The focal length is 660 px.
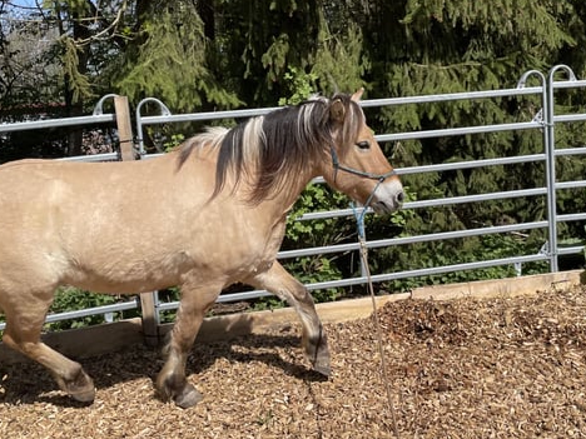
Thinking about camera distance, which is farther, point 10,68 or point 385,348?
point 10,68

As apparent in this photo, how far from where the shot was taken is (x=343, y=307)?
190 inches

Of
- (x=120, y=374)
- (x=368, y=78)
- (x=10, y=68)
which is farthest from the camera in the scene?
(x=10, y=68)

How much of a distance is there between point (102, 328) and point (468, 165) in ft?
9.72

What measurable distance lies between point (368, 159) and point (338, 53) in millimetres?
2956

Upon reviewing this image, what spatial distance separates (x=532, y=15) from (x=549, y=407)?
4070 millimetres

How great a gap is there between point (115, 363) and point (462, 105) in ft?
12.4

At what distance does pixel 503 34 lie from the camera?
20.5ft

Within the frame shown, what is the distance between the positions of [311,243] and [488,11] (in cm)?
263

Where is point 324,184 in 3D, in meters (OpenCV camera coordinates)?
(0.25, -0.28, 5.22)

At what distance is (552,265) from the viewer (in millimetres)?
5484

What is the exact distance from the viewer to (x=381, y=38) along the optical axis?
6.60 metres

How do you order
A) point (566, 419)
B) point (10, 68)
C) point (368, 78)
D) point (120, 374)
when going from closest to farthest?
1. point (566, 419)
2. point (120, 374)
3. point (368, 78)
4. point (10, 68)

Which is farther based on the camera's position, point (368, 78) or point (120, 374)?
point (368, 78)

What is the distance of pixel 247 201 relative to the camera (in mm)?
3600

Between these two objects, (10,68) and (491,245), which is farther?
(10,68)

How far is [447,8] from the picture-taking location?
5865 millimetres

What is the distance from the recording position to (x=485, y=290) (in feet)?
16.9

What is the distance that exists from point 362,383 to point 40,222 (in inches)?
77.4

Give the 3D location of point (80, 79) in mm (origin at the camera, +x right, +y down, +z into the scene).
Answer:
(-2068, -1369, 6442)

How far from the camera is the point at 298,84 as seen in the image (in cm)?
591

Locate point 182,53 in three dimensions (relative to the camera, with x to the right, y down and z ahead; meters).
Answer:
(-1.05, -1.58, 6.24)

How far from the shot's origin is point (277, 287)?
391 cm
